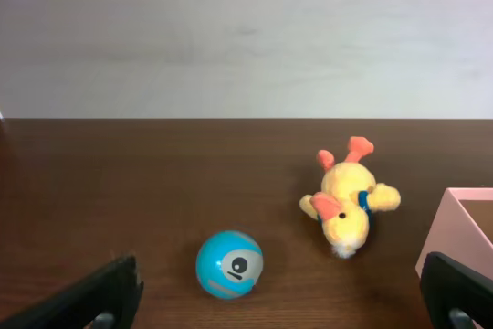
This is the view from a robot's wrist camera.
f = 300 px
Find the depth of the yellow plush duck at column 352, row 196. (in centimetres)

32.7 cm.

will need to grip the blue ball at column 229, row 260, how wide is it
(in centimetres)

5.5 cm.

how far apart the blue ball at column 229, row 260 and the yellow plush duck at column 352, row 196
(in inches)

6.1 in.

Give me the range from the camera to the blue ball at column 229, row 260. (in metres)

0.240 m.

